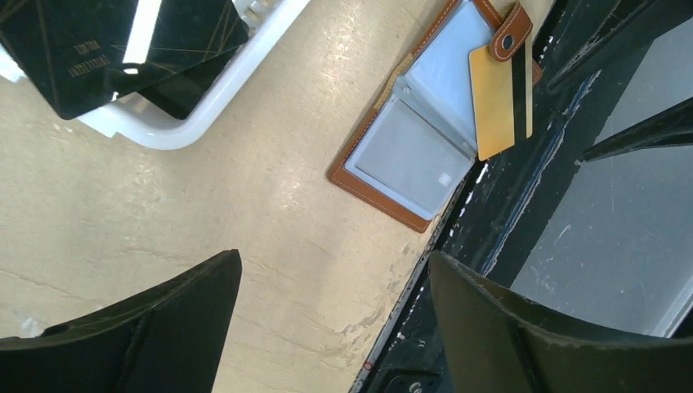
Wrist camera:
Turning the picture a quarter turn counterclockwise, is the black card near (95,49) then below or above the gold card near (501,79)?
below
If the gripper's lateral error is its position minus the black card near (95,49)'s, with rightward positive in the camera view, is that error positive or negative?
positive
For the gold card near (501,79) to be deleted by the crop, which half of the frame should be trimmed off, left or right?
right
